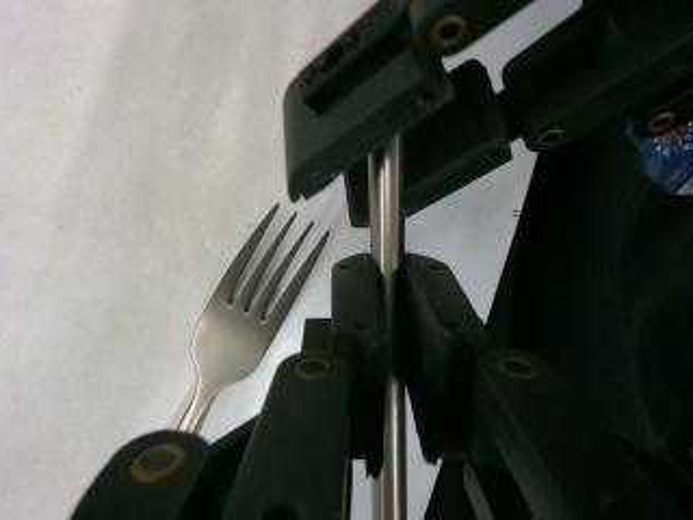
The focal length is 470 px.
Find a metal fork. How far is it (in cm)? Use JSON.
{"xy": [241, 319], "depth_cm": 15.3}
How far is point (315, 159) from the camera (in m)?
0.09
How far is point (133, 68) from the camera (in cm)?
14.1
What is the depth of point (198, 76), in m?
0.14
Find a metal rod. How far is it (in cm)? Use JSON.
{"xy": [384, 167], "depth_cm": 9.1}
